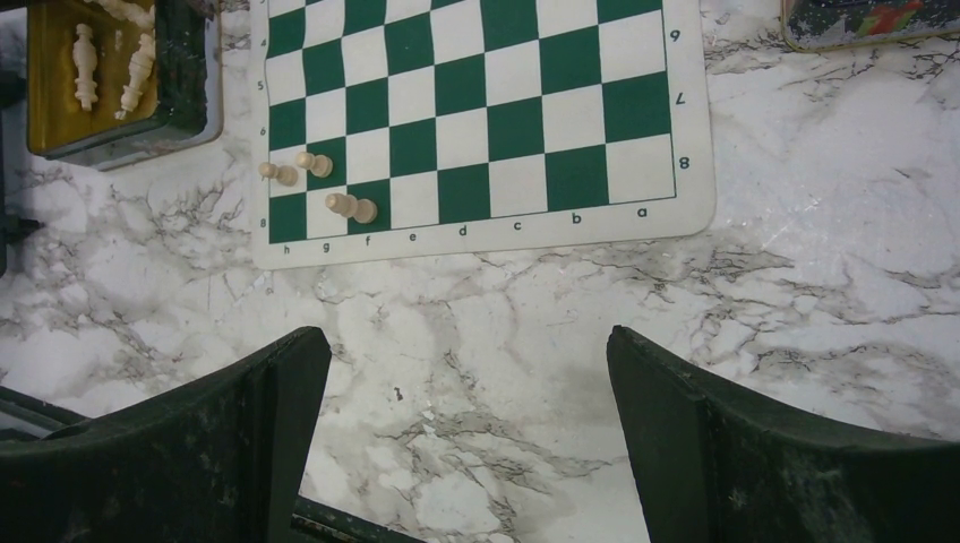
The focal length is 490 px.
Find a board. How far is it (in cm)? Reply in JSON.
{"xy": [505, 115], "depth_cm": 31.5}
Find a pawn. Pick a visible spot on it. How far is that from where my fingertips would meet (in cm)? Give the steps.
Where the fingertips would meet: at (465, 337), depth ≈ 14.9 cm
Pawn: at (315, 163), depth ≈ 35.8 cm
Ahead = object depth - fingertip depth = 35.8 - 14.9 = 20.9 cm
Right of the fingertips ≈ -11.7 cm
Down from the fingertips ≈ -10.0 cm
Distance = sqrt(ahead^2 + right^2 + down^2) = sqrt(20.9^2 + (-11.7)^2 + (-10.0)^2) = 26.0 cm
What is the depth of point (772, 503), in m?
0.064
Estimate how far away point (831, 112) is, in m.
0.250
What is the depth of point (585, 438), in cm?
28.8
